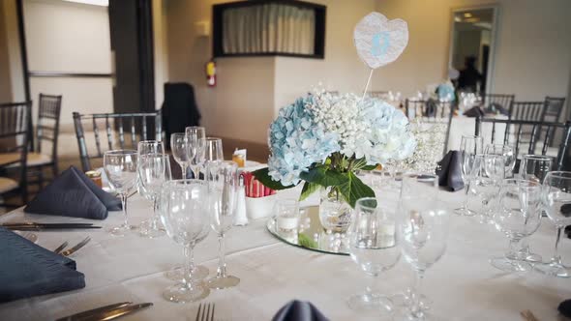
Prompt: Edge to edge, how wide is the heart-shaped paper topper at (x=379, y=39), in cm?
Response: 11.7 centimeters

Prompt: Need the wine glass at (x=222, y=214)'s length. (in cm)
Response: 22.3 centimeters

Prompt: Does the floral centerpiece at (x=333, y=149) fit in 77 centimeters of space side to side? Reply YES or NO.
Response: YES

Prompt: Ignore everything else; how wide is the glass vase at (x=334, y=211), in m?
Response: 0.069 meters

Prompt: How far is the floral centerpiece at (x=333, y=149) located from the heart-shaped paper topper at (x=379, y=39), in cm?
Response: 32.1 centimeters

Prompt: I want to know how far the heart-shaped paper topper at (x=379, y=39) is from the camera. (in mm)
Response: 1327 millimeters

